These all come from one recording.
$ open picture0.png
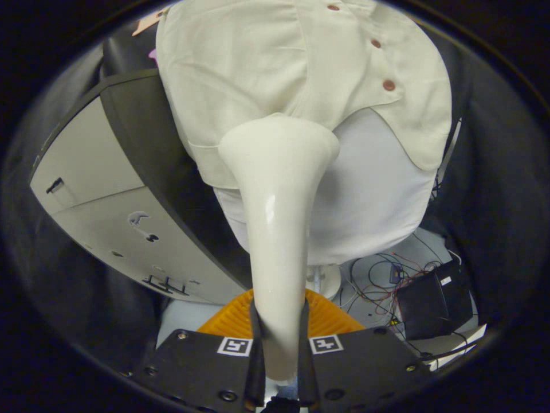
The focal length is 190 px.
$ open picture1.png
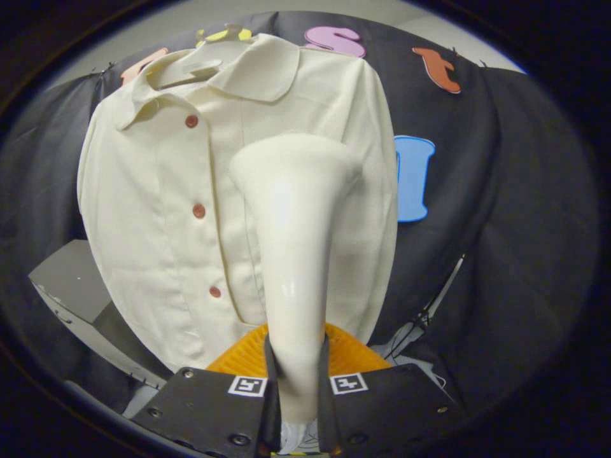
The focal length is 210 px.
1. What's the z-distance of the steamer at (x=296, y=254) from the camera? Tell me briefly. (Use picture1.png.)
Somewhere near 10.1 cm.
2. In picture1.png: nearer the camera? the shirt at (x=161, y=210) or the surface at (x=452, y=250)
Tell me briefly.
The shirt at (x=161, y=210).
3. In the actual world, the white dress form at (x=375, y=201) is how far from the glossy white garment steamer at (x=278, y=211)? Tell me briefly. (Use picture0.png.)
Estimated: 20.8 cm.
